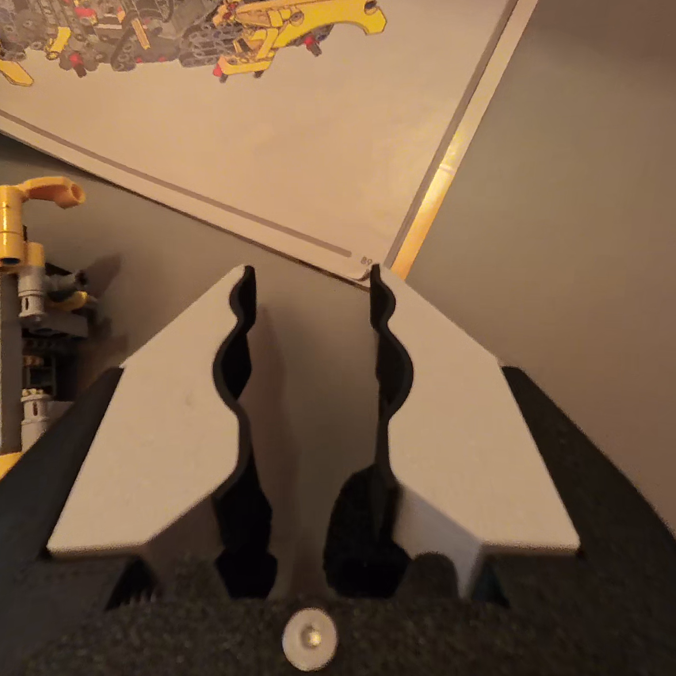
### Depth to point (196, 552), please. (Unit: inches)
2.7in from the camera.

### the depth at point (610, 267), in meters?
0.144m from the camera.

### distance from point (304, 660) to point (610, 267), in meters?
Approximately 0.138m.

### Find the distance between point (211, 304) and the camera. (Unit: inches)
4.4in or so.

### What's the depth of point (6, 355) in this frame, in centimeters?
The camera is 13.1cm from point (6, 355).

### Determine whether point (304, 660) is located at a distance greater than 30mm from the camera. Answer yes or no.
yes

